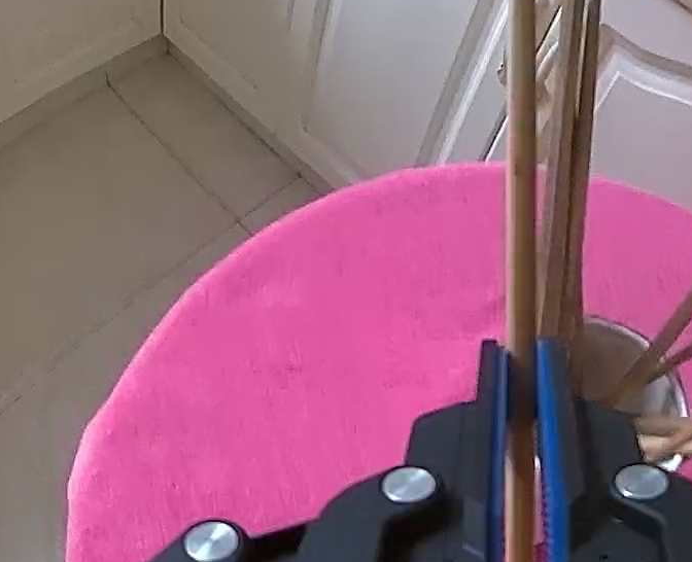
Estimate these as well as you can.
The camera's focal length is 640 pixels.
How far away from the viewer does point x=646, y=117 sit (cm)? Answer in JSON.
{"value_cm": 62.7}
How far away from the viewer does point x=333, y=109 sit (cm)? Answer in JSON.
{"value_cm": 104.5}
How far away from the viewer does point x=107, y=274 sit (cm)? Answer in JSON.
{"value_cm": 110.9}
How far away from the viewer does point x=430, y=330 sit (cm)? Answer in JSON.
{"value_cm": 35.2}
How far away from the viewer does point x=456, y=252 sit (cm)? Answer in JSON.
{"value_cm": 38.2}
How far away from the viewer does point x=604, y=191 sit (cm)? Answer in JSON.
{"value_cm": 42.9}
